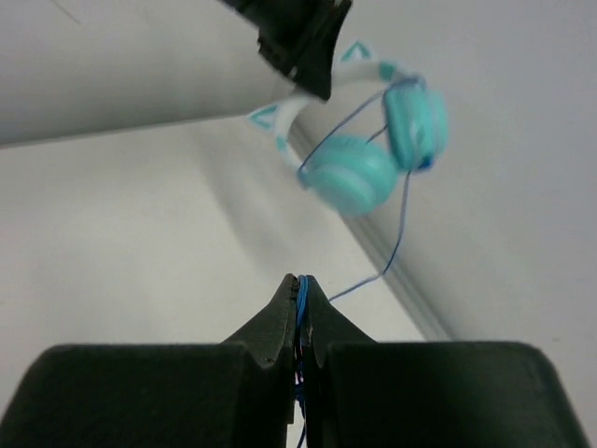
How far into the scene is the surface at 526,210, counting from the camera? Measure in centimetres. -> 50.0 centimetres
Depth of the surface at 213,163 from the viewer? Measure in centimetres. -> 68.5 centimetres
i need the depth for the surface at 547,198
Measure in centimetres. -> 47.5 centimetres
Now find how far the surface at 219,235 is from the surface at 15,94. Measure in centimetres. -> 42.3 centimetres
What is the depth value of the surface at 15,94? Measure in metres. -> 0.613 metres
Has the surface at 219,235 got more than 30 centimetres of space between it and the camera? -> yes
